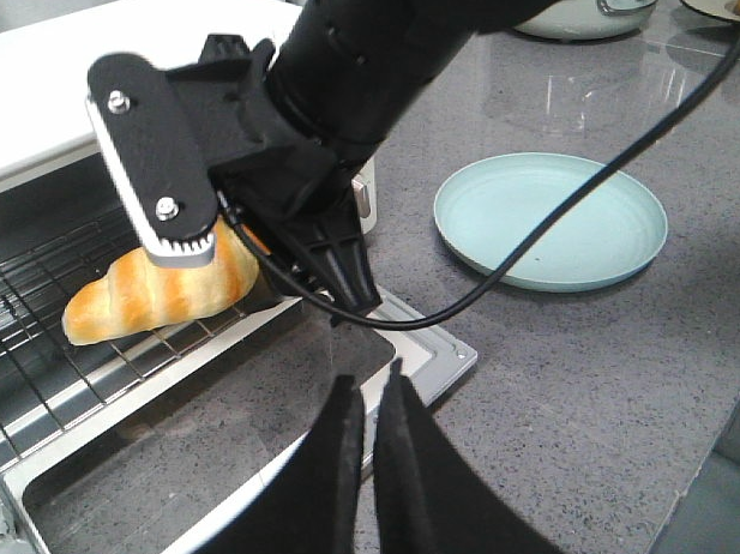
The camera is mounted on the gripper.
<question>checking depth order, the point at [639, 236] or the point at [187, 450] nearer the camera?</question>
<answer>point at [187, 450]</answer>
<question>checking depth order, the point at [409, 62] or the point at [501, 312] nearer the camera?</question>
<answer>point at [409, 62]</answer>
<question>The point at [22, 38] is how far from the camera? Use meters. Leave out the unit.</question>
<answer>0.403</answer>
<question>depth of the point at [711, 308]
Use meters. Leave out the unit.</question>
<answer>0.459</answer>
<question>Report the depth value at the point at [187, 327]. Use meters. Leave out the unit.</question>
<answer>0.409</answer>
